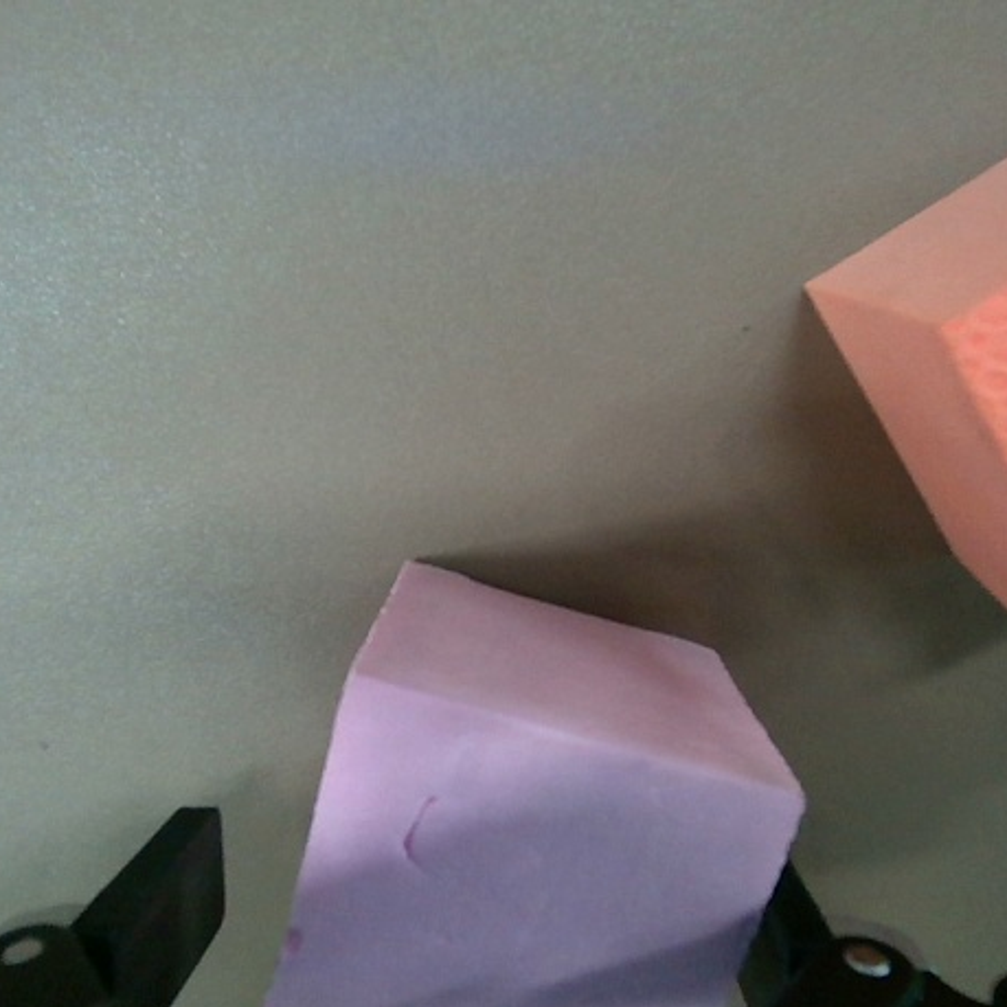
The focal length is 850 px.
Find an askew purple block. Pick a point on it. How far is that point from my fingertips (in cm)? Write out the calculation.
Where the fingertips would meet: at (473, 857), depth ~ 16.4 cm
Askew purple block: at (556, 823), depth ~ 11.2 cm
Ahead = object depth - fingertip depth = 11.2 - 16.4 = -5.2 cm
Right of the fingertips ~ 1.4 cm
Down from the fingertips ~ -2.4 cm
Total distance = sqrt(ahead**2 + right**2 + down**2) = sqrt((-5.2)**2 + 1.4**2 + (-2.4)**2) = 5.9 cm
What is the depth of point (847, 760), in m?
0.170
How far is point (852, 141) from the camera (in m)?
0.134
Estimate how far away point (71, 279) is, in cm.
15.0
